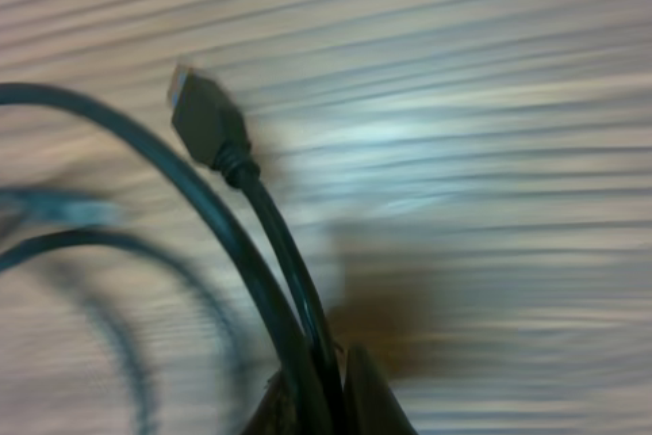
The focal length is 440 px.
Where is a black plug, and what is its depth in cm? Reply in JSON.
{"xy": [207, 121], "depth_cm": 12.4}
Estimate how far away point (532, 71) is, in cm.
13.4
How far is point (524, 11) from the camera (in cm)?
13.6
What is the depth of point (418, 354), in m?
0.126
